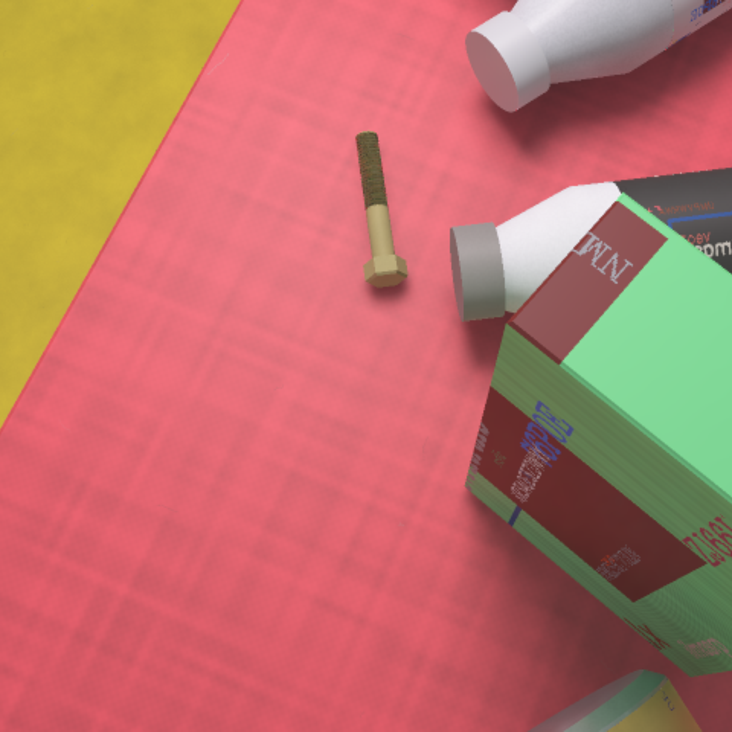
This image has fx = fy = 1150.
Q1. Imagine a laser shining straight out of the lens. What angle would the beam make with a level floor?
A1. 73°

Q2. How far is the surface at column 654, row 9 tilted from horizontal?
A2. 50°

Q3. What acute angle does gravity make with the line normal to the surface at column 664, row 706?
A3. 53°

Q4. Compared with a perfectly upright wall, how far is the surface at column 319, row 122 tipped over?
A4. 90°

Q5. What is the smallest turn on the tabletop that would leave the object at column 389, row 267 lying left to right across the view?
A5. 83°

